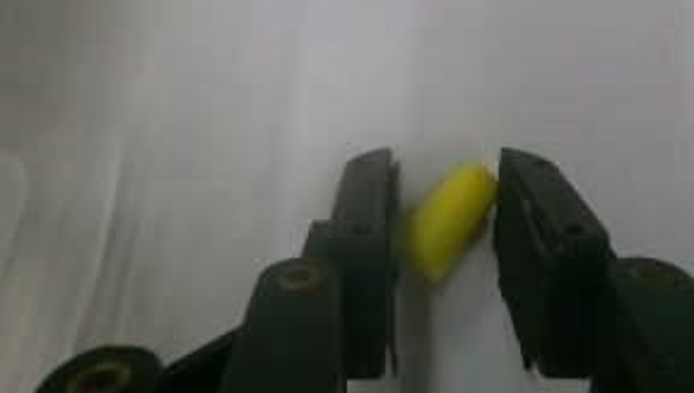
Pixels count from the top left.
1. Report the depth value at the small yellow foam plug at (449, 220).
As far as I can tell, the small yellow foam plug at (449, 220) is 3.6 inches from the camera.
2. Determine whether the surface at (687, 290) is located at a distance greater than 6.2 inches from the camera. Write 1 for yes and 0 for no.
0
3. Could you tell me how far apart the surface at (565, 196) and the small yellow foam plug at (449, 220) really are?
The 3D distance between the surface at (565, 196) and the small yellow foam plug at (449, 220) comes to 0.8 inches.
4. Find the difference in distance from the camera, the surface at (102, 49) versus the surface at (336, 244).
In this image, the surface at (102, 49) is behind the surface at (336, 244) by roughly 1.8 inches.
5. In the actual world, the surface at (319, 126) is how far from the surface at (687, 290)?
The direct distance between the surface at (319, 126) and the surface at (687, 290) works out to 3.0 inches.
